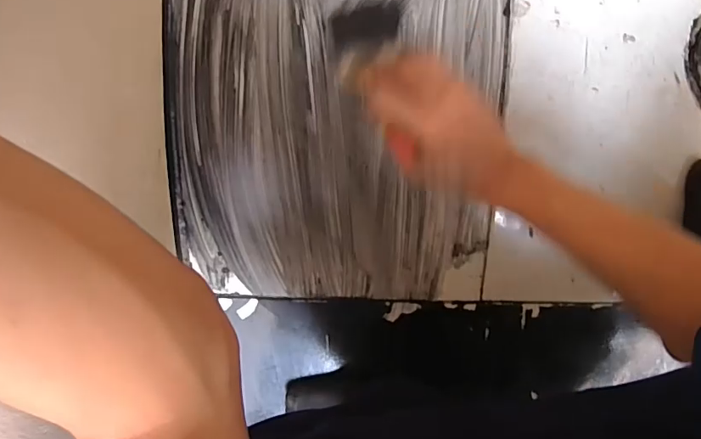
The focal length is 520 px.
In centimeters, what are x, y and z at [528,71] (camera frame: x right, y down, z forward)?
(18.0, -15.5, 49.7)

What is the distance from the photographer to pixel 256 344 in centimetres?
57.4

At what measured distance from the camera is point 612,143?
1.697 feet

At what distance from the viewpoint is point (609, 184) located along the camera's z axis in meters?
0.53

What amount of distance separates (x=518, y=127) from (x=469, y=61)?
86 mm

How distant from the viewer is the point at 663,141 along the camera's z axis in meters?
0.52

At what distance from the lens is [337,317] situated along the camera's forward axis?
1.858 ft

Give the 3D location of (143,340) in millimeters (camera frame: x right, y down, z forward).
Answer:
(-65, 37, 150)

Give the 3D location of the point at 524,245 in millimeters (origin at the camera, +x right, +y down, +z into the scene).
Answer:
(195, 27, 558)

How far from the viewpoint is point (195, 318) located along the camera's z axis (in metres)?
0.17

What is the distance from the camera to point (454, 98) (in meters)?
0.36

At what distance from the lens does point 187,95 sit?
49.8 cm

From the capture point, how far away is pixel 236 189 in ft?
1.72

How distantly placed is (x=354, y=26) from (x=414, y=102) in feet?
0.54
